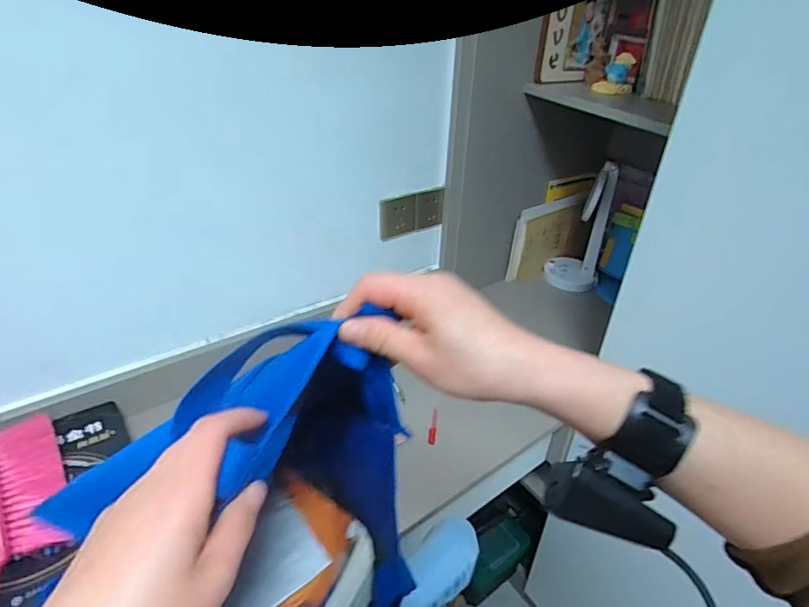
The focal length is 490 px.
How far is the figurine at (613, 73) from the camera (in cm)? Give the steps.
Opposite edges: (590, 86), (631, 86)
Physical span ≈ 8.4 cm
Apparent span = 631 - 590 = 41 px
Depth = focal length · physical span / apparent span = 490 · 8.4 / 41 = 100.4 cm
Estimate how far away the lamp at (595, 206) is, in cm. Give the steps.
Opposite edges: (617, 164), (547, 283)
Physical span ≈ 36.1 cm
Apparent span = √((617 - 547)² + (283 - 164)²) = 138 px
Depth = focal length · physical span / apparent span = 490 · 36.1 / 138 = 128.2 cm
